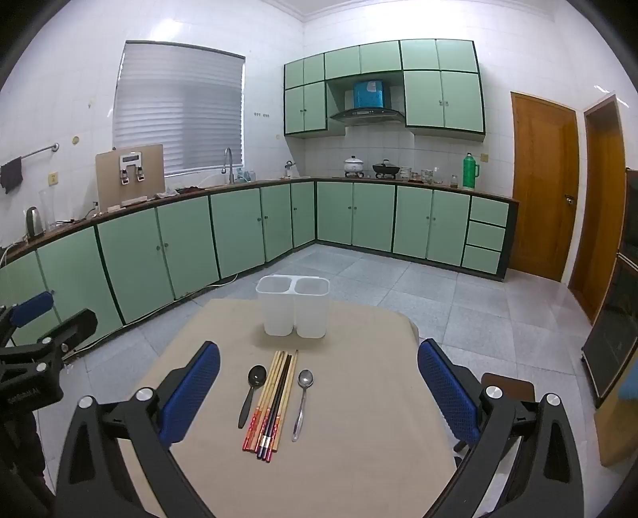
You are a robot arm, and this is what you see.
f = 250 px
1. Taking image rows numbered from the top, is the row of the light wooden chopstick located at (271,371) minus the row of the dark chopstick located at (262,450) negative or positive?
Negative.
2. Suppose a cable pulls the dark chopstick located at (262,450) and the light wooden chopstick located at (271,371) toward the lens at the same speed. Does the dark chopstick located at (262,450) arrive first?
Yes.
